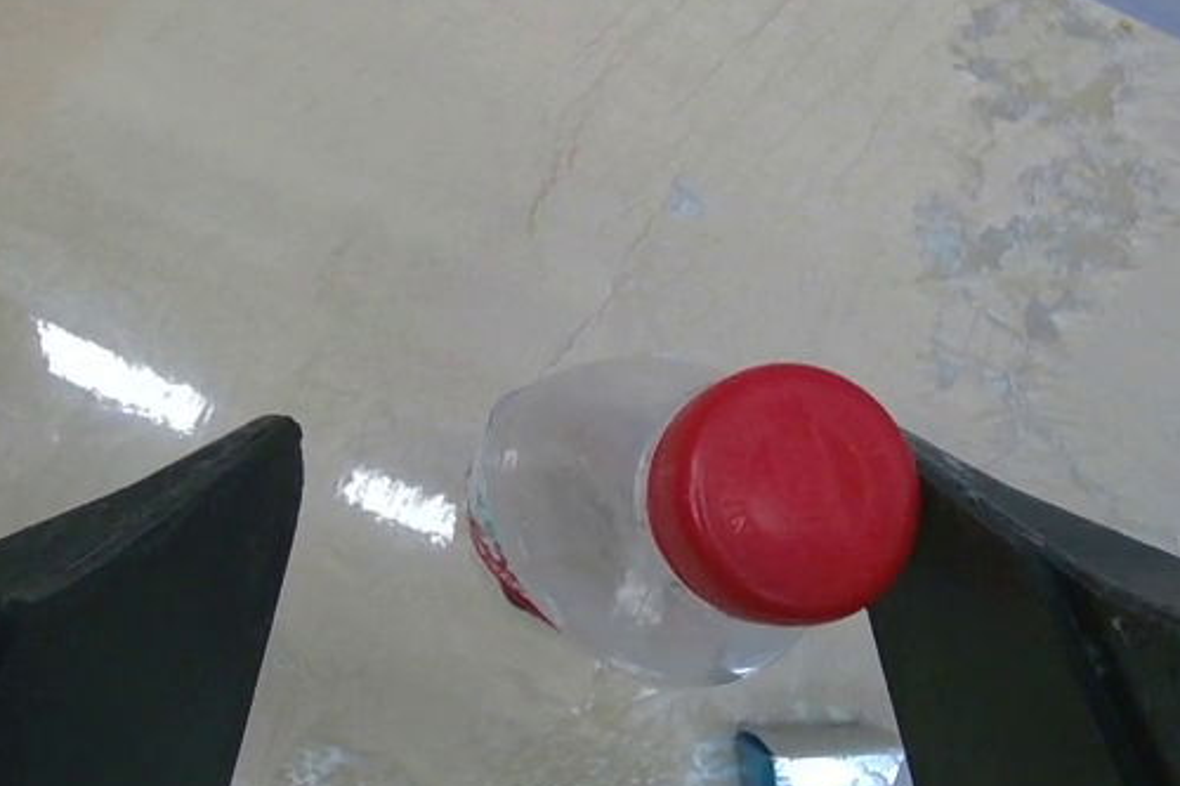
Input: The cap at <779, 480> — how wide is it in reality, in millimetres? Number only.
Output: 32
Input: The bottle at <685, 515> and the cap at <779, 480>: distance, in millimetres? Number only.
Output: 11
